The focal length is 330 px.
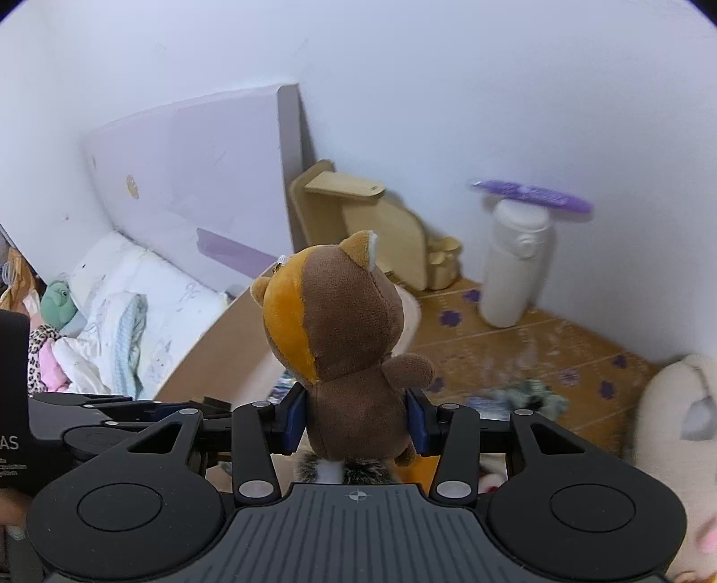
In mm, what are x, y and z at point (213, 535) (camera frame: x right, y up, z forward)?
(-24, -37, 43)

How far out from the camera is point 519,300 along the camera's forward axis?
14.86 inches

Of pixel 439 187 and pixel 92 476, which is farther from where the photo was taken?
pixel 439 187

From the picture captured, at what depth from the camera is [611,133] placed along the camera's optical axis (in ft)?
0.687

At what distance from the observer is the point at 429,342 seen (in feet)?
1.407

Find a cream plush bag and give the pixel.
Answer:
(677, 404)

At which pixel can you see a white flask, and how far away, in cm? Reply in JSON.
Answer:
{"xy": [516, 265], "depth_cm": 32.8}

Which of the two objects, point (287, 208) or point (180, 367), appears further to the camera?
point (287, 208)

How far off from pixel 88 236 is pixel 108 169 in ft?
1.901

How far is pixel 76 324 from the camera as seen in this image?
1.135m

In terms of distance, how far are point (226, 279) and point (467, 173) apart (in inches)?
23.81

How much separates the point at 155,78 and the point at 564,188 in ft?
2.668

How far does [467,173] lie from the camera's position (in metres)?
0.354

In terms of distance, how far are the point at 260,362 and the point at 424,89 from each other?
39.6 cm

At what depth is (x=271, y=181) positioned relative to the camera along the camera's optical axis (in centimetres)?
45.5

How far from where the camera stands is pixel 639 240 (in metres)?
0.260

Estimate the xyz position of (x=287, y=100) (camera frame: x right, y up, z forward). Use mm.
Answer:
(-93, 289, 378)

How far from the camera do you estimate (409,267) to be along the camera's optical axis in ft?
1.478

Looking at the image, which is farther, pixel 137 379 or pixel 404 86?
pixel 137 379
